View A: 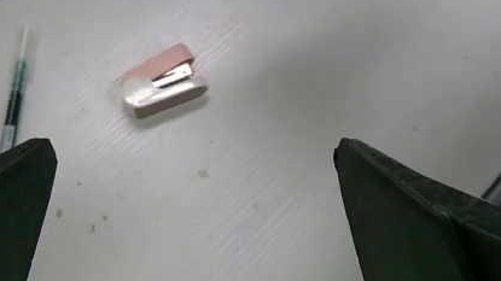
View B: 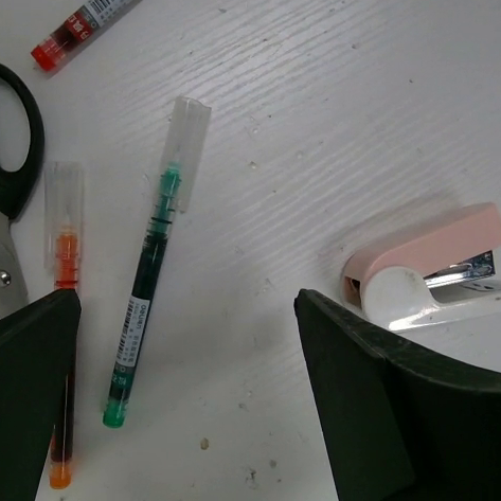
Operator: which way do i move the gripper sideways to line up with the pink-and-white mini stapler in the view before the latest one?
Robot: left
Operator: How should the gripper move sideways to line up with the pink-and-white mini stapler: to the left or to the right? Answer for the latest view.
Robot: right
